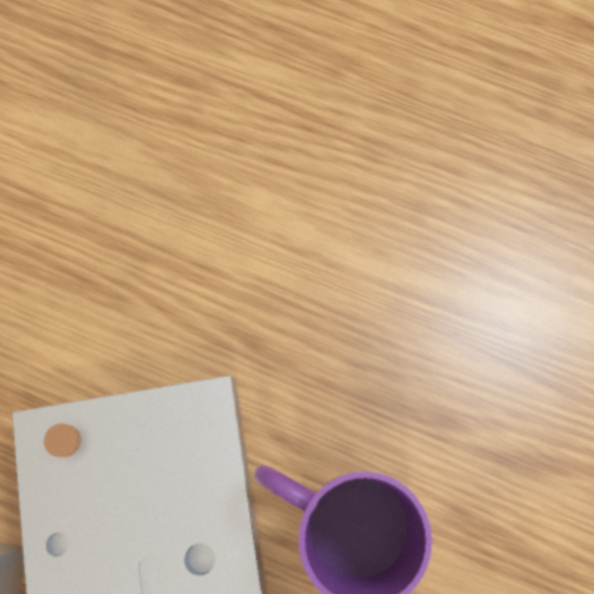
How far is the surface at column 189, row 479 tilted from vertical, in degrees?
Roughly 90°
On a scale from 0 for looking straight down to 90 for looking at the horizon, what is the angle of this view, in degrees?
Roughly 13°
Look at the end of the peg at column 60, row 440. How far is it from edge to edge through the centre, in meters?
Roughly 0.02 m
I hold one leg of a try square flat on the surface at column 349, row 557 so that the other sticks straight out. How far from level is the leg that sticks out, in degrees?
Roughly 90°
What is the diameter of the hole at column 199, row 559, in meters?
Roughly 0.02 m
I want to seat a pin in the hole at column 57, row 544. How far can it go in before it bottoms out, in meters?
Roughly 0.01 m
